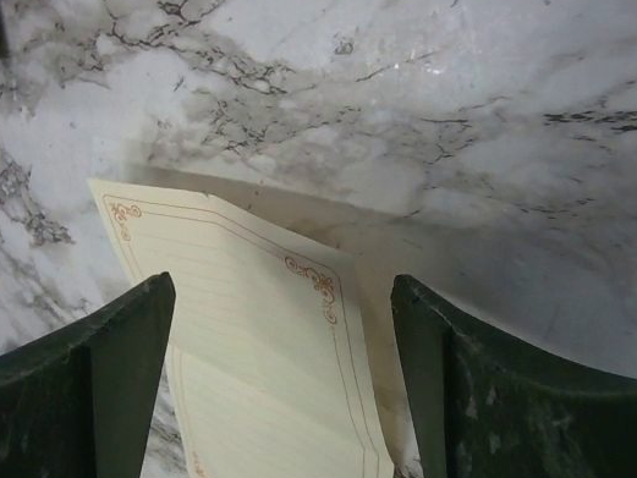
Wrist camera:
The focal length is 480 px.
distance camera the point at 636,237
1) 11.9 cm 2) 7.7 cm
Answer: 1
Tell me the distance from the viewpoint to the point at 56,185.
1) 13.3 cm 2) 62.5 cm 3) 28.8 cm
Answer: 3
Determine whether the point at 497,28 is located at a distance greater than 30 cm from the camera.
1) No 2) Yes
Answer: 1
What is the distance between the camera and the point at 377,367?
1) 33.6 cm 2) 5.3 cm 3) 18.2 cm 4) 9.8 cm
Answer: 3
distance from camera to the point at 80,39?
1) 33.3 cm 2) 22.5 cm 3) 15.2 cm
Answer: 2
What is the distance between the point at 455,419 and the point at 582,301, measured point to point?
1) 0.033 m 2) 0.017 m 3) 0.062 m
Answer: 3
